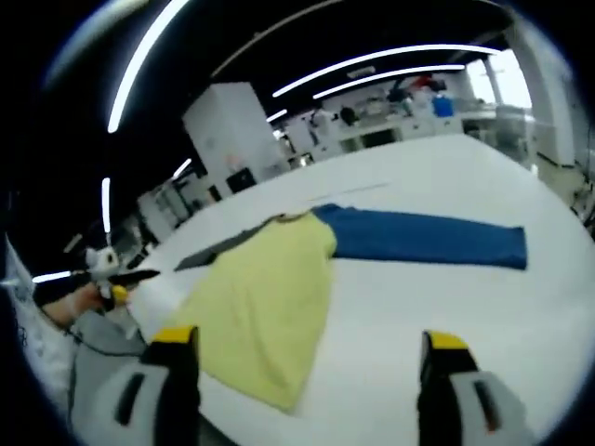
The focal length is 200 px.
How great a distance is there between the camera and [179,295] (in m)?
0.416

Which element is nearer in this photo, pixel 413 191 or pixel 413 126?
pixel 413 191

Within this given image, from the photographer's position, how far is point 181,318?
32.3 cm

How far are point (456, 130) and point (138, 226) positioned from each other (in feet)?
22.926

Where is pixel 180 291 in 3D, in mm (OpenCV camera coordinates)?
(-335, 140, 431)

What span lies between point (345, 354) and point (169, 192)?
6534mm

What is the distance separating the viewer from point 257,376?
172 millimetres

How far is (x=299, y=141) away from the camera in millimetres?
2386

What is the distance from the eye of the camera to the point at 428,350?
0.234 feet

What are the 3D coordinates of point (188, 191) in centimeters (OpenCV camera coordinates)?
(-359.1, -143.6, 503.7)

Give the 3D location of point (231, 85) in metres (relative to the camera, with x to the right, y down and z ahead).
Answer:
(-1.254, -2.601, 2.347)

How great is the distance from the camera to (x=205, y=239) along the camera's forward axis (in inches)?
28.78

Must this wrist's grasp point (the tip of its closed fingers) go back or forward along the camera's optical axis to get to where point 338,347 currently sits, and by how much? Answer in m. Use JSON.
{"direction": "forward", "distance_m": 0.047}

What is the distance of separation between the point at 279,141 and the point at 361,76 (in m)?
4.457

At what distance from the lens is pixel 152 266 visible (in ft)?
2.816

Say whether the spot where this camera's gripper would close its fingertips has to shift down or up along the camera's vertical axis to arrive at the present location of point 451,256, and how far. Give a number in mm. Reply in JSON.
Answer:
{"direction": "up", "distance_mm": 33}

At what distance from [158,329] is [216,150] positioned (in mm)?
3104

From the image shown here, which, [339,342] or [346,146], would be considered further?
[346,146]

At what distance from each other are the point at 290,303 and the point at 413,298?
0.511 feet

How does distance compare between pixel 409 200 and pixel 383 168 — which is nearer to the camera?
pixel 409 200

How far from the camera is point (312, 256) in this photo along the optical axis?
0.319 meters

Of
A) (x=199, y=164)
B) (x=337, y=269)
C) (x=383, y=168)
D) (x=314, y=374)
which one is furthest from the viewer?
(x=199, y=164)

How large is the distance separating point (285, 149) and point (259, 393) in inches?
113.72

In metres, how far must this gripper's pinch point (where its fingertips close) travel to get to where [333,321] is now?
0.089

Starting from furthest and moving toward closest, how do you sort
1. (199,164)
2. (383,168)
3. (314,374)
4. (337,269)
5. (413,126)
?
(199,164), (413,126), (383,168), (337,269), (314,374)

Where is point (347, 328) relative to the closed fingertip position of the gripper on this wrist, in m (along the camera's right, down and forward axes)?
(0.033, 0.041, 0.064)

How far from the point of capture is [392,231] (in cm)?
29.3
